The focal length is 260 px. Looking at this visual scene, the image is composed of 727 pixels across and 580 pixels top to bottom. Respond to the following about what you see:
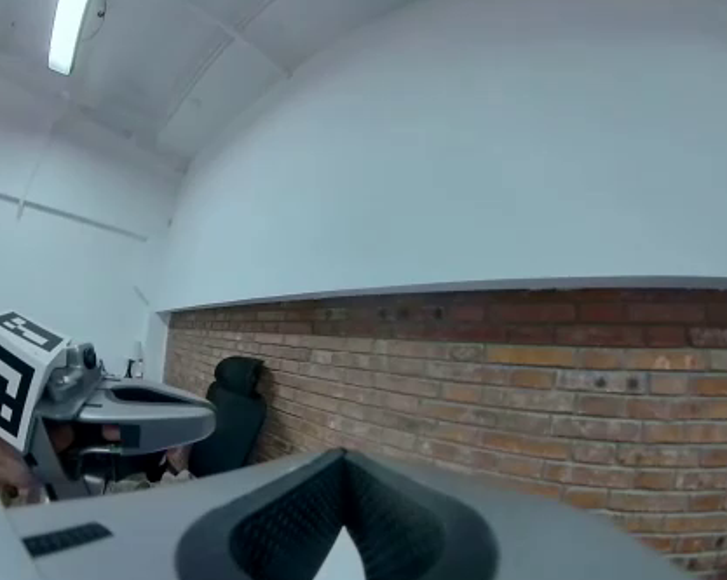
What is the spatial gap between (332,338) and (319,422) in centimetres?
31.9

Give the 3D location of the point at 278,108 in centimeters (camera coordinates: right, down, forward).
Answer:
(-49.5, -108.8, 140.1)

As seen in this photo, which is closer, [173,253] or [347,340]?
[347,340]

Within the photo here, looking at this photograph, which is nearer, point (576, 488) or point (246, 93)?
point (576, 488)

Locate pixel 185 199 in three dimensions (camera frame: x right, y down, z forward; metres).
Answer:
(-1.572, -0.849, 2.076)

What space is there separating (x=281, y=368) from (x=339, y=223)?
2.134ft

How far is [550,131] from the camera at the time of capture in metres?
0.553

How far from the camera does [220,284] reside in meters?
1.269

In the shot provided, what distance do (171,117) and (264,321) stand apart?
6.941ft

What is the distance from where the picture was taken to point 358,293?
0.814 m

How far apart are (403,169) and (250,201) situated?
856 millimetres

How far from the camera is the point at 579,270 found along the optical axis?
1.506ft

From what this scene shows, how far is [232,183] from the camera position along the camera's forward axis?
1.473 m

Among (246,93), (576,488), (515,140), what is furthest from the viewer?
(246,93)

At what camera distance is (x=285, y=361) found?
1.071 m

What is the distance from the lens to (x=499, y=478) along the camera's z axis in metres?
0.533

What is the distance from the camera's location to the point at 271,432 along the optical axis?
3.357 ft
